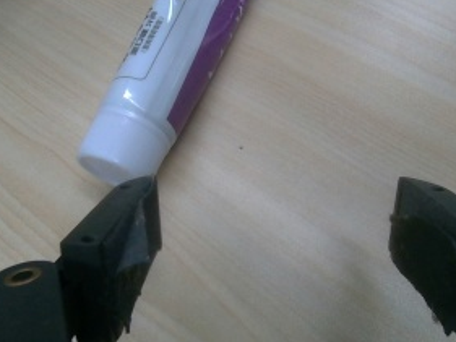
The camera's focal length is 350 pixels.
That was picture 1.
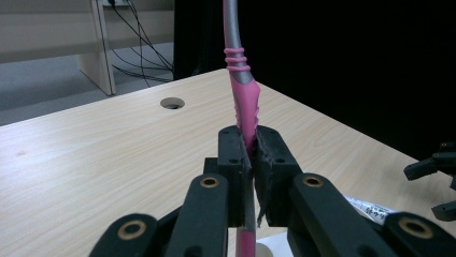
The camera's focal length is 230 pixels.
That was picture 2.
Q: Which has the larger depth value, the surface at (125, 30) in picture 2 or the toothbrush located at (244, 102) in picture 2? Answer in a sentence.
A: For the surface at (125, 30) in picture 2 versus the toothbrush located at (244, 102) in picture 2, the deeper object is the surface at (125, 30) in picture 2.
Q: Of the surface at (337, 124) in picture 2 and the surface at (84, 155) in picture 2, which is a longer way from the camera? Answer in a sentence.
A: Of the surface at (337, 124) in picture 2 and the surface at (84, 155) in picture 2, the camera is farther from the surface at (337, 124) in picture 2.
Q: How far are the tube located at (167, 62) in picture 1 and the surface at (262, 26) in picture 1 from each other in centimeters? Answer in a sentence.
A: As the crow flies, the tube located at (167, 62) in picture 1 to the surface at (262, 26) in picture 1 is 6.5 cm.
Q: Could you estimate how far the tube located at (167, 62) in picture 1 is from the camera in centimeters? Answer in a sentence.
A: The depth of the tube located at (167, 62) in picture 1 is 13.3 cm.
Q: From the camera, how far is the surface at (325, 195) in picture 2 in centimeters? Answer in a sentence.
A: The distance from the camera to the surface at (325, 195) in picture 2 is 6.4 cm.
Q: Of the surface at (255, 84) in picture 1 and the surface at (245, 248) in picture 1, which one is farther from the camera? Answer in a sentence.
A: Comparing how far the surface at (245, 248) in picture 1 and the surface at (255, 84) in picture 1 are from the camera, the farther is the surface at (255, 84) in picture 1.
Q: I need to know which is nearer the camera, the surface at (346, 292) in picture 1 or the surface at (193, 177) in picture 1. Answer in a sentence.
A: For the surface at (346, 292) in picture 1 versus the surface at (193, 177) in picture 1, closer to the camera is the surface at (346, 292) in picture 1.
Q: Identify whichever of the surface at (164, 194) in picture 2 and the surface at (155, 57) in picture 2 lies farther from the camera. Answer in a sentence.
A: Between the surface at (164, 194) in picture 2 and the surface at (155, 57) in picture 2, the greater distance from the camera belongs to the surface at (155, 57) in picture 2.
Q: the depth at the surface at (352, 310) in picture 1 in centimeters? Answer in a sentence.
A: From the lens, the surface at (352, 310) in picture 1 is about 11.7 cm away.
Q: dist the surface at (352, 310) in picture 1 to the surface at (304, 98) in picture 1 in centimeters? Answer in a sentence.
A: The distance of the surface at (352, 310) in picture 1 from the surface at (304, 98) in picture 1 is about 8.8 cm.
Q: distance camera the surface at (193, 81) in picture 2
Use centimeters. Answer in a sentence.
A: The distance from the camera to the surface at (193, 81) in picture 2 is 58.9 cm.
